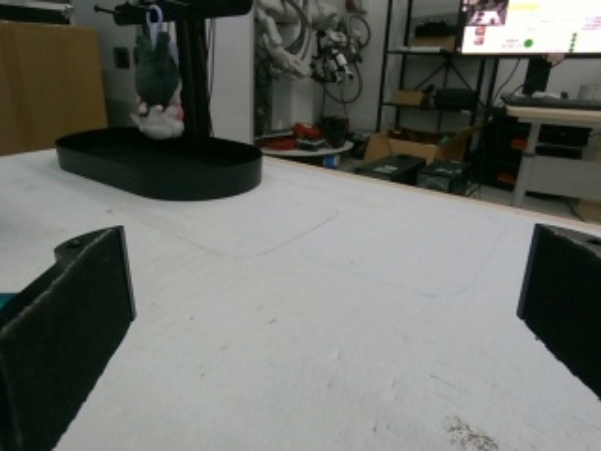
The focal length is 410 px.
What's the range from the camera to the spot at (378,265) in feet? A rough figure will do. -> 1 foot
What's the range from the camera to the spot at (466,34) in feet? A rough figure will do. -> 5 feet
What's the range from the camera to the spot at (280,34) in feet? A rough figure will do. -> 9 feet
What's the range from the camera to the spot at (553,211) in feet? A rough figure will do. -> 8 feet
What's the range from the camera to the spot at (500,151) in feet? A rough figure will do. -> 9 feet
